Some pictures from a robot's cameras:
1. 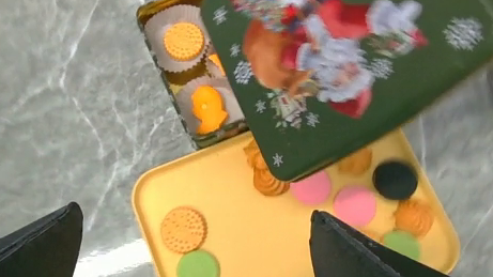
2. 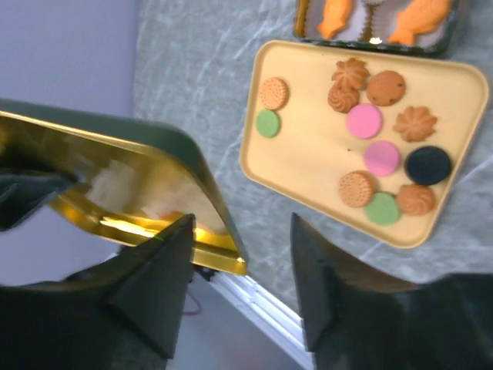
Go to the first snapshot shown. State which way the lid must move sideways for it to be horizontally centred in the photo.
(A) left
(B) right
(A)
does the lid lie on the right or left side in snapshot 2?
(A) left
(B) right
(A)
